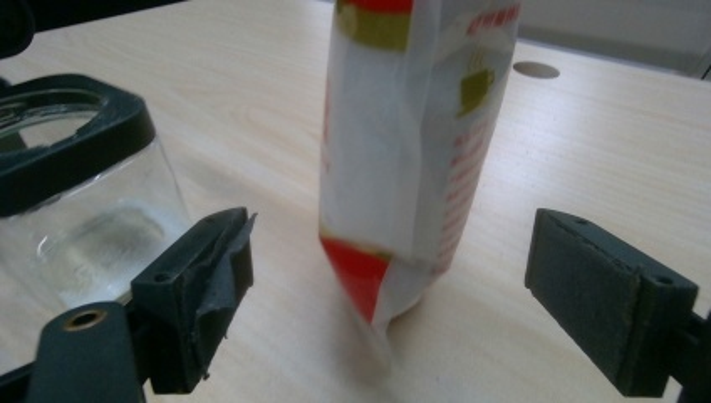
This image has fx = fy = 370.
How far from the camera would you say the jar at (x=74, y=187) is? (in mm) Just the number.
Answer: 133
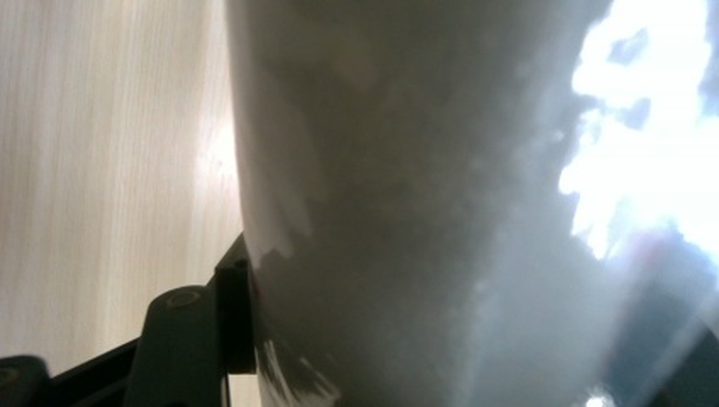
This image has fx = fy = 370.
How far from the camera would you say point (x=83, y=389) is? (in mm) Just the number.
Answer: 60
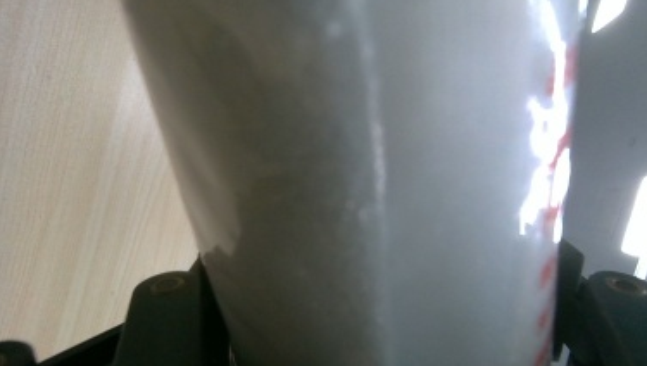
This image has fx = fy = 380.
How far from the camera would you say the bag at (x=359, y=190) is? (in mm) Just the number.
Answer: 53
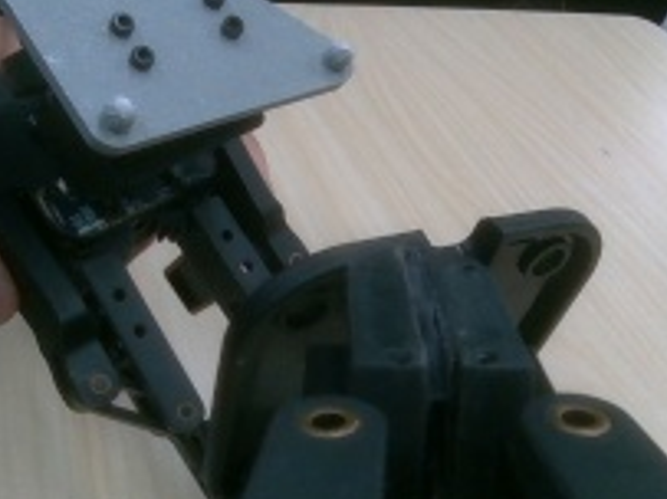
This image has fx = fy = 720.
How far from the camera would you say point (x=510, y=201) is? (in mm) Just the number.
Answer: 406
